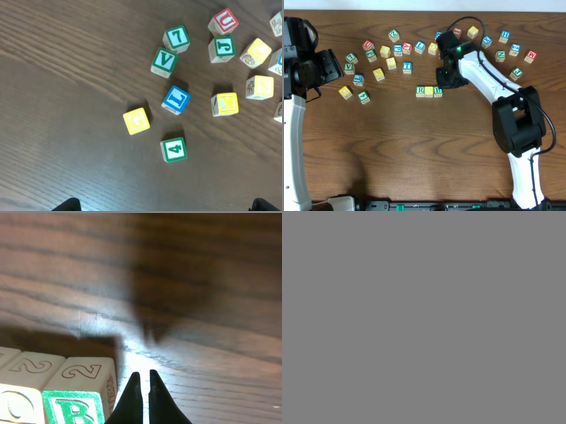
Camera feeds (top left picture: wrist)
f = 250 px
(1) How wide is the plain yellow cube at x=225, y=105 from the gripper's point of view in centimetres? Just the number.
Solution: 3.8
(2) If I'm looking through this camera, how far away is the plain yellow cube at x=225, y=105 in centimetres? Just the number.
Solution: 36.4
